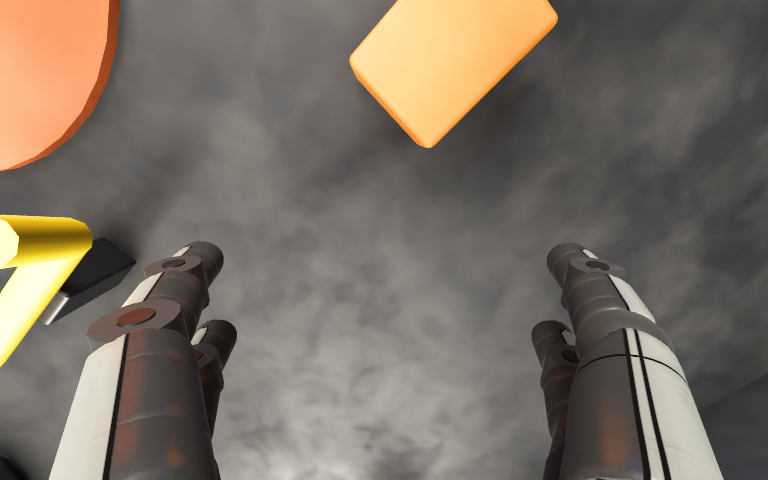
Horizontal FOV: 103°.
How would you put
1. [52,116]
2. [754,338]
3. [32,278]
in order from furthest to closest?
[754,338], [52,116], [32,278]

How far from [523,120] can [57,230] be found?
21.2 cm

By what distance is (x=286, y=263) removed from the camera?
0.191m

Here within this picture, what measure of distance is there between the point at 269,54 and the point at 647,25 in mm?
186

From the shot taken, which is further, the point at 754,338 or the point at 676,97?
the point at 754,338

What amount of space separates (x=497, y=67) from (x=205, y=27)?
0.139m

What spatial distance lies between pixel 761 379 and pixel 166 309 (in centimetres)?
36.4

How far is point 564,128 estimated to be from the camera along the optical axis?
0.166 metres

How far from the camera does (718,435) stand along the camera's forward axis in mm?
217

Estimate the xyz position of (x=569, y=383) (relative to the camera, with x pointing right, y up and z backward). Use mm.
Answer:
(62, -48, -102)

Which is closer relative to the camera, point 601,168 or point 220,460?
point 601,168

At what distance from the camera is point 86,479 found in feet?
0.125

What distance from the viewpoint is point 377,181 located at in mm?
175

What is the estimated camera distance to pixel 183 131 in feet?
0.543

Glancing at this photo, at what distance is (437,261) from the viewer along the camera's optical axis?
0.191 metres

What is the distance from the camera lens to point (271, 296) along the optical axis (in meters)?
0.199

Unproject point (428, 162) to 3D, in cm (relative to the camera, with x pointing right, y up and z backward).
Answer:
(2.5, 4.3, -17.1)

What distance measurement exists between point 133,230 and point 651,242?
1.025 ft

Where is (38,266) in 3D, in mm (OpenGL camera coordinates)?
(-144, -11, -128)

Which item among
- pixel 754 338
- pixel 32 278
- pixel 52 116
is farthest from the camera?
pixel 754 338

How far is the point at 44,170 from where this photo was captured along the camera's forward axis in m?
0.172

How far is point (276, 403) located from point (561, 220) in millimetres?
232
